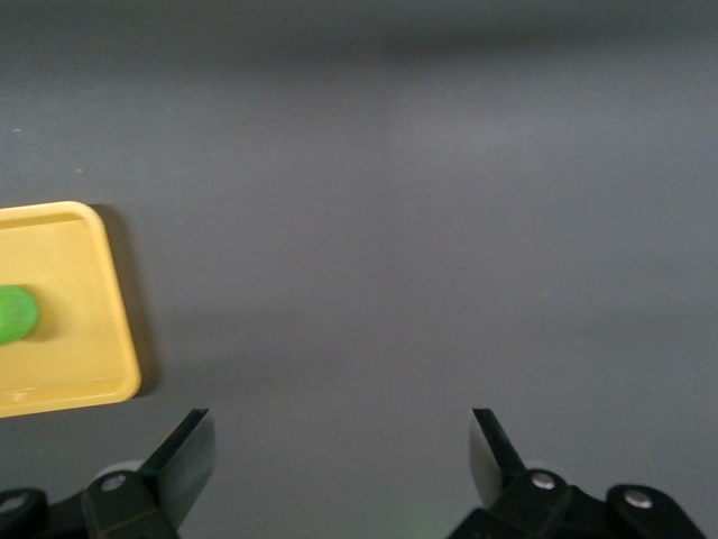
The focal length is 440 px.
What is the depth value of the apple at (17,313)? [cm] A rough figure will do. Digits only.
54
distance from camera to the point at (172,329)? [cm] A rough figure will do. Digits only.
58
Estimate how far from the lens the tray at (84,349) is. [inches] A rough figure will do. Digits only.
23
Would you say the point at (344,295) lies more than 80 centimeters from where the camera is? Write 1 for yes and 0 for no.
0
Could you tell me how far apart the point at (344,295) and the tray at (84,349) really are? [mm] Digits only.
358
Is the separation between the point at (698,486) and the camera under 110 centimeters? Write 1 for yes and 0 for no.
1
